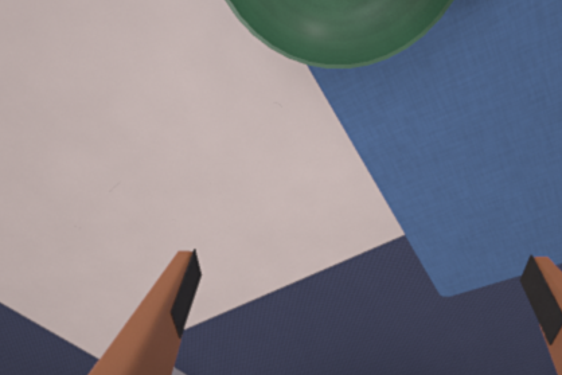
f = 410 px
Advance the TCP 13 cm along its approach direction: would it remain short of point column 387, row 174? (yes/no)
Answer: Yes.
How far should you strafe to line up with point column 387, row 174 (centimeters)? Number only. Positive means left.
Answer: -4.7
